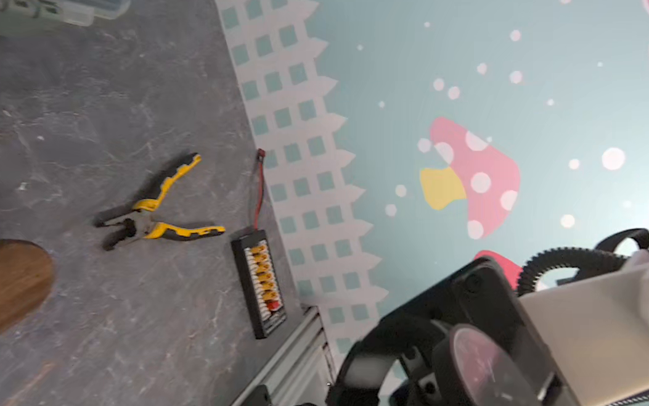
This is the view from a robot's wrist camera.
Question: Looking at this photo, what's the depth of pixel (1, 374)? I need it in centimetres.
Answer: 35.2

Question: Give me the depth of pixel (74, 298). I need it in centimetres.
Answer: 41.2

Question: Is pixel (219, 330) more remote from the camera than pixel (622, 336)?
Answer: yes

